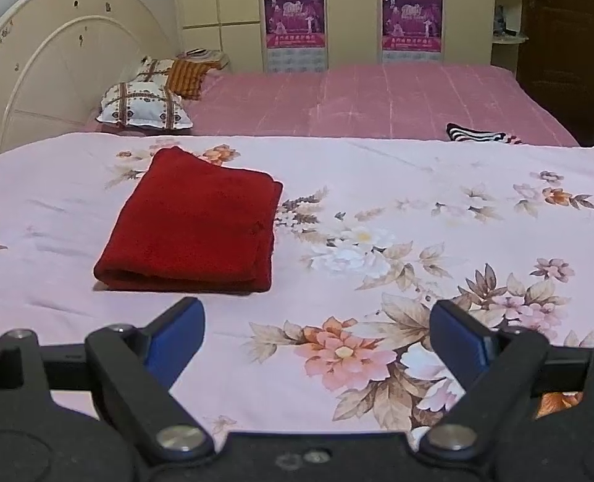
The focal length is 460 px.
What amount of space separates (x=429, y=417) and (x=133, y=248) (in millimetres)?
380

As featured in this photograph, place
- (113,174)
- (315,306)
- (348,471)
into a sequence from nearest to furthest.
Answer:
(348,471) → (315,306) → (113,174)

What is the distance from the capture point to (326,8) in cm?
255.3

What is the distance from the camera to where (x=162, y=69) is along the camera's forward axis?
2.117 m

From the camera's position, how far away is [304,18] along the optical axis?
260.6 centimetres

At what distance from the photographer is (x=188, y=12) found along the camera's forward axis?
265.0 cm

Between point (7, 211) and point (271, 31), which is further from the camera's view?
point (271, 31)

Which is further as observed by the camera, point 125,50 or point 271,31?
point 271,31

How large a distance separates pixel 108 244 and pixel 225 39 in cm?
254.8

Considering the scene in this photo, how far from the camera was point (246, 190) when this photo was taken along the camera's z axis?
654 millimetres

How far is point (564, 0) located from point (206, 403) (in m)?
3.530

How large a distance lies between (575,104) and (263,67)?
2415mm

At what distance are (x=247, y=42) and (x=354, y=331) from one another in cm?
266.0

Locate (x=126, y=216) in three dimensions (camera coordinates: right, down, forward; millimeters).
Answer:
(-228, -30, 589)

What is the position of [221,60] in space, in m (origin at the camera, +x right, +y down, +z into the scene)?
(-0.490, -1.133, 2.734)

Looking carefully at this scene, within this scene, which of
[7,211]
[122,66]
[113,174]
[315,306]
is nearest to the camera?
[315,306]

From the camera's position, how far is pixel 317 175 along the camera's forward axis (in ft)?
2.462

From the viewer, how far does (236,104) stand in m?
1.946

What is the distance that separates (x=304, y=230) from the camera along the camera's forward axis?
629 millimetres

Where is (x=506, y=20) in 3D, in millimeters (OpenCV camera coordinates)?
(1486, -1552, 2760)

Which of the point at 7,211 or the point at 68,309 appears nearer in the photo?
the point at 68,309

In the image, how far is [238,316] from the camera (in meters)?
0.497

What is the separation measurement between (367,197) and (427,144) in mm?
217
